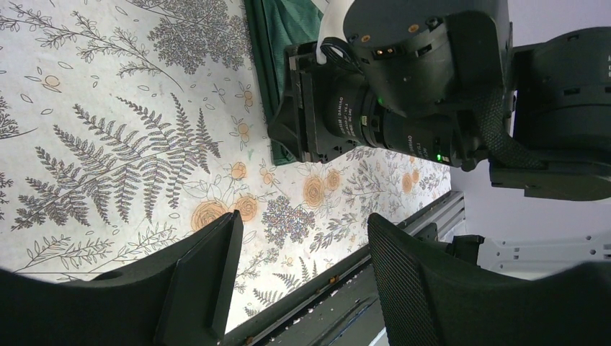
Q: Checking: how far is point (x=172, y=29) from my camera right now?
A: It's 26.8 centimeters away.
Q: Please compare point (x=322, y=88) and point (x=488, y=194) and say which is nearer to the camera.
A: Pretty sure it's point (x=322, y=88).
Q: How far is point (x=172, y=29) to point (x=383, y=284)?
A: I get 27.0 centimeters.
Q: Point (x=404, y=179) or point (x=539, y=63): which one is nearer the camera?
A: It's point (x=539, y=63).
